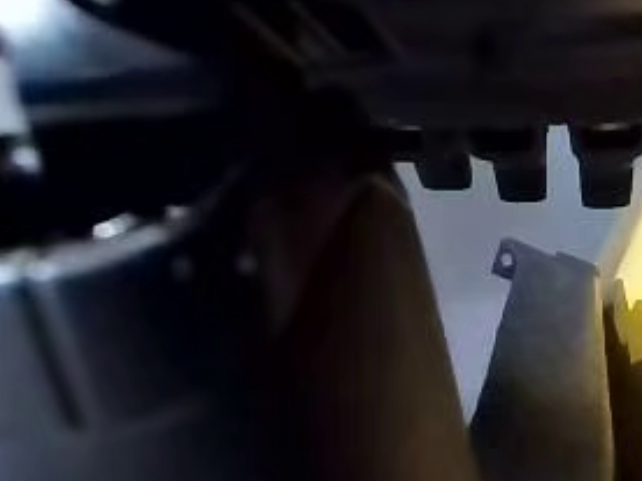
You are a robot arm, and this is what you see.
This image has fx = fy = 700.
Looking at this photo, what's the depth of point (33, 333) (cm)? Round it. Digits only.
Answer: 5
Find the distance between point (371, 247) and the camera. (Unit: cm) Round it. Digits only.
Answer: 7
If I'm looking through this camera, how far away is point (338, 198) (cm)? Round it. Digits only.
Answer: 7
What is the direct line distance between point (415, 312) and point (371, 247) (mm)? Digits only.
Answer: 9
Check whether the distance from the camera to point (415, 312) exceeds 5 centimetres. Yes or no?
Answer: yes
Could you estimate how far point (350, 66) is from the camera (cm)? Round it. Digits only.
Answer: 7
